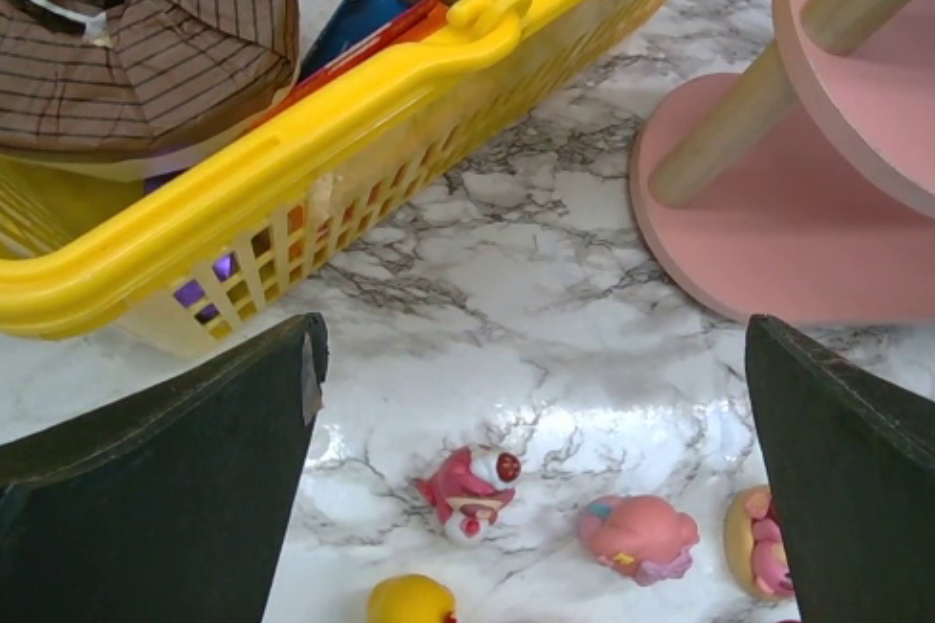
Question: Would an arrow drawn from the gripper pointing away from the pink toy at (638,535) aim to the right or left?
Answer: Left.

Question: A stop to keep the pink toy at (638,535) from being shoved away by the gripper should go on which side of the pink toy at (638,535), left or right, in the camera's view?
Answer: Right.

